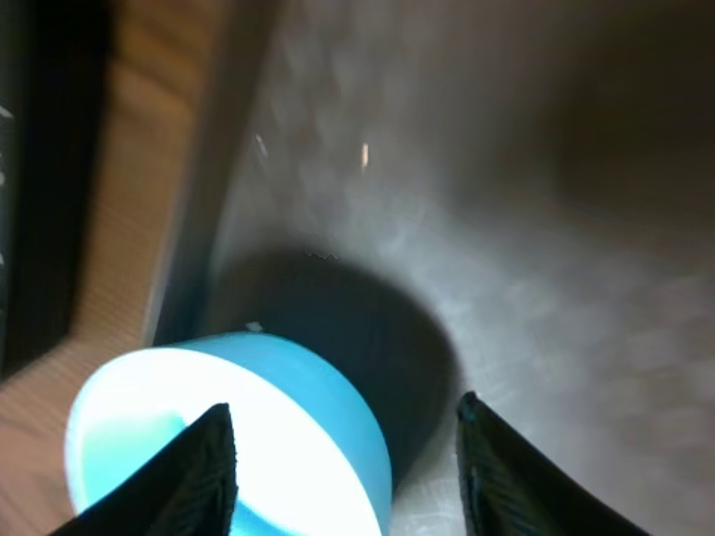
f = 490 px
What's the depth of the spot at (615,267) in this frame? In camera coordinates, the spot at (615,267) has a depth of 14.0 cm.
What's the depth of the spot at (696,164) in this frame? In camera coordinates, the spot at (696,164) has a depth of 12.8 cm.
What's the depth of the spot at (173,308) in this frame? In camera coordinates, the spot at (173,308) has a depth of 20.0 cm.
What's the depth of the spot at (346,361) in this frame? In camera coordinates, the spot at (346,361) has a depth of 17.5 cm.
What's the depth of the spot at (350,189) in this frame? In camera coordinates, the spot at (350,189) has a depth of 16.0 cm.
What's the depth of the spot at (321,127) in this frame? In camera coordinates, the spot at (321,127) has a depth of 15.9 cm.
